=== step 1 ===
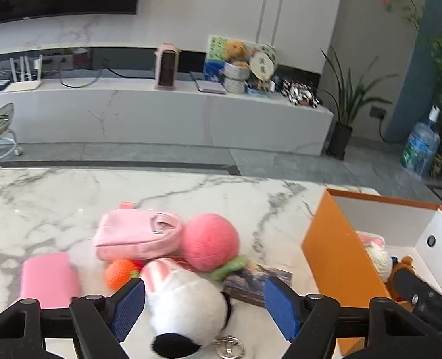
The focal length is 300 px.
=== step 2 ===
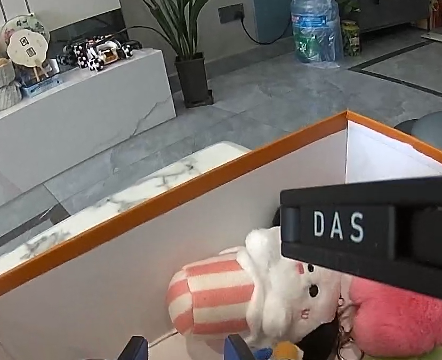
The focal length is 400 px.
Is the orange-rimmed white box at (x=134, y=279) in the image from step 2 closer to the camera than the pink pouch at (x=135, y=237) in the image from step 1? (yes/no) yes
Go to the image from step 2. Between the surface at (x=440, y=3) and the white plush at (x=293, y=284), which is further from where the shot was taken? surface at (x=440, y=3)
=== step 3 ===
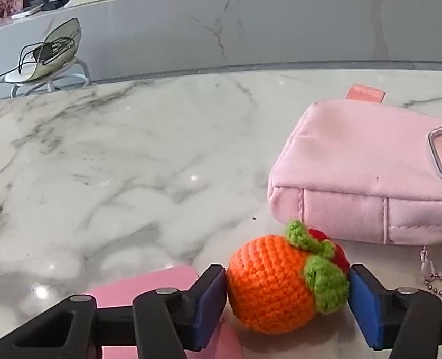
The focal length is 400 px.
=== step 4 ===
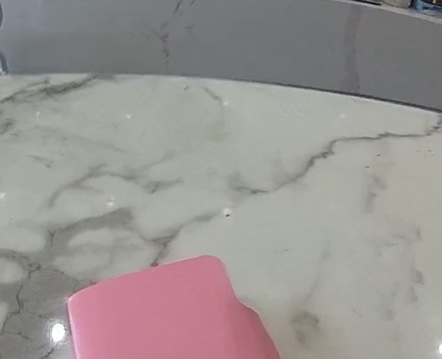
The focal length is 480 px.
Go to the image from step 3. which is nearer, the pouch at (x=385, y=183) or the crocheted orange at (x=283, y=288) crocheted orange
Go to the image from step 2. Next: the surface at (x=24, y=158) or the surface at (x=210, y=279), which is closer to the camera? surface at (x=210, y=279)
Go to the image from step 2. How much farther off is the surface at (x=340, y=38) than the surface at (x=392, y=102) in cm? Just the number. 42.9
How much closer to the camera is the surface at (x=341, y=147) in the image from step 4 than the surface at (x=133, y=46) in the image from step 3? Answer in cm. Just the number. 100.5
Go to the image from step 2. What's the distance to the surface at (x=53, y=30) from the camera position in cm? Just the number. 147.3
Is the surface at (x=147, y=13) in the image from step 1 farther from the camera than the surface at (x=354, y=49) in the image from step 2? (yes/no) no
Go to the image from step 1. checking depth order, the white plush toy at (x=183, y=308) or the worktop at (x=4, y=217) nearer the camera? white plush toy
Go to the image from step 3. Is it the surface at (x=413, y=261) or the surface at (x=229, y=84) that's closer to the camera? surface at (x=413, y=261)
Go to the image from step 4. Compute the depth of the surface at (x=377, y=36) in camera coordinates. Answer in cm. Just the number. 137.8
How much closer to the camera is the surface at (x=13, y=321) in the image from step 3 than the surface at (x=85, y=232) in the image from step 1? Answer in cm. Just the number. 24.7
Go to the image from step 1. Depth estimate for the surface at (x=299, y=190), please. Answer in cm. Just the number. 65.8
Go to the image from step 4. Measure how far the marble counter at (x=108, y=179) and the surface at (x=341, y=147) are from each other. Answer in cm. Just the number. 17.8
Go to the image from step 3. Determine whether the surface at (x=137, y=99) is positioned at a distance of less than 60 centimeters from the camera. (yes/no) yes
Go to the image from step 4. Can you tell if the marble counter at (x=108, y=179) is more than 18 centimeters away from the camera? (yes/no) yes
